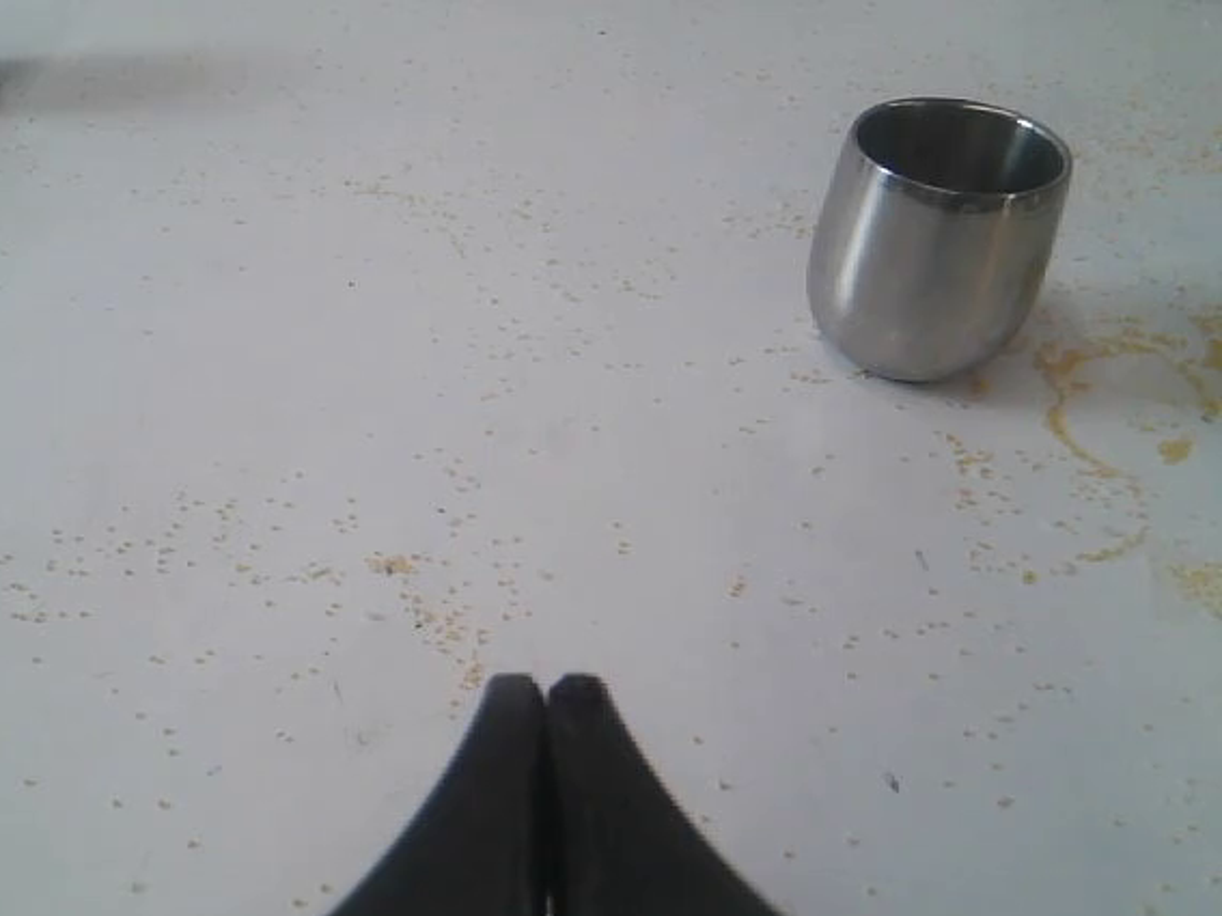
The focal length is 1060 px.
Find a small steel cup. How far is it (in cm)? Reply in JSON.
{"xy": [938, 240], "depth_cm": 32.5}
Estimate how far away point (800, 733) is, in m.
0.259
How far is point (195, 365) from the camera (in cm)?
37.6
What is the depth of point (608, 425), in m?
0.350
